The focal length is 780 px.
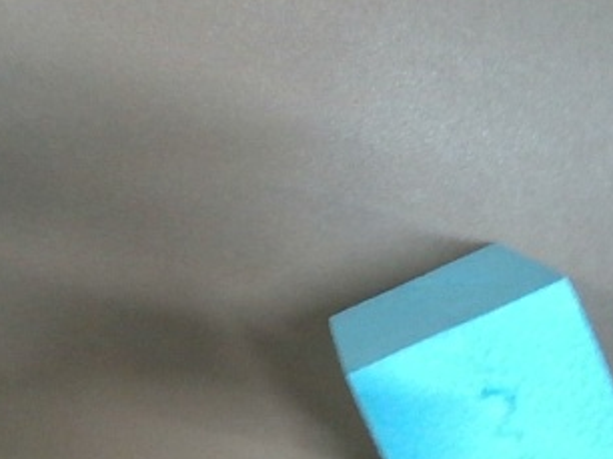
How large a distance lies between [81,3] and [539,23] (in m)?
0.142

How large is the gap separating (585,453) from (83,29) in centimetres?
18.6

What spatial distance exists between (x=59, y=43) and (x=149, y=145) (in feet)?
0.139

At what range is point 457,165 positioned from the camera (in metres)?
0.246

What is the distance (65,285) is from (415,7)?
141 mm

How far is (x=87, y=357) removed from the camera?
249 millimetres

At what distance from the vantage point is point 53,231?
24.4 centimetres

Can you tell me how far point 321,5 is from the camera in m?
0.238

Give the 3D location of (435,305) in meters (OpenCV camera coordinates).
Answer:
(0.035, 0.021, 0.215)

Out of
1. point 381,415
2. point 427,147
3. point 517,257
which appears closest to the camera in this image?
point 381,415

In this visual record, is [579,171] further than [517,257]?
Yes

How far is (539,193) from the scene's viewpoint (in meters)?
0.248

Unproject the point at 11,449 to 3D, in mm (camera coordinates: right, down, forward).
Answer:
(-98, 73, 253)

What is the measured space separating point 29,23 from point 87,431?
0.133 meters

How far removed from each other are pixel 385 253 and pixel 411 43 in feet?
0.217

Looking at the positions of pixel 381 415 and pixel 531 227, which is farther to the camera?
pixel 531 227

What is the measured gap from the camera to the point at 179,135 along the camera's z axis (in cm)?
24.1

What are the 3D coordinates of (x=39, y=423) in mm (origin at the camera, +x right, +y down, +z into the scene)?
(-88, 64, 252)

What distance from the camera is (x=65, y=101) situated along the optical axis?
0.783ft

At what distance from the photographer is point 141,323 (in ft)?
0.816

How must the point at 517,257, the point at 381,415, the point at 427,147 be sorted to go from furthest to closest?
the point at 427,147, the point at 517,257, the point at 381,415

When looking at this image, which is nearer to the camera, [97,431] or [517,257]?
[517,257]

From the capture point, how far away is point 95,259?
9.66 inches
